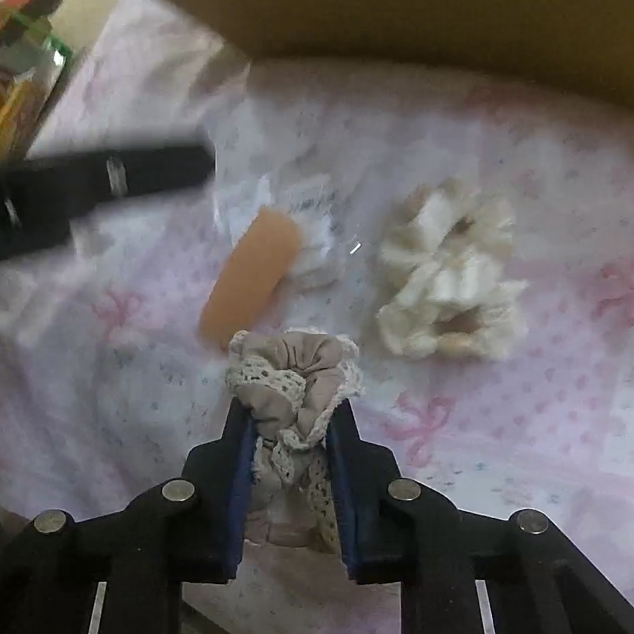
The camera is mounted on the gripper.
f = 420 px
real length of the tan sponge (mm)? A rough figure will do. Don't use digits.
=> Fifty-eight millimetres.
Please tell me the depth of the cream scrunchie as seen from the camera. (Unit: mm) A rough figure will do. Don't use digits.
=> One hundred fifteen millimetres.
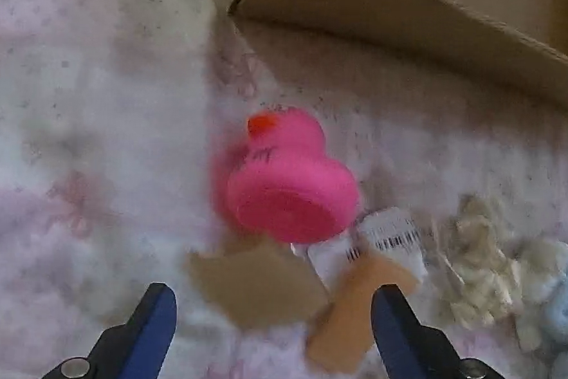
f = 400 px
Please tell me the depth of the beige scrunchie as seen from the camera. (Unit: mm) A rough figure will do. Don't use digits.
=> One hundred sixty-four millimetres.
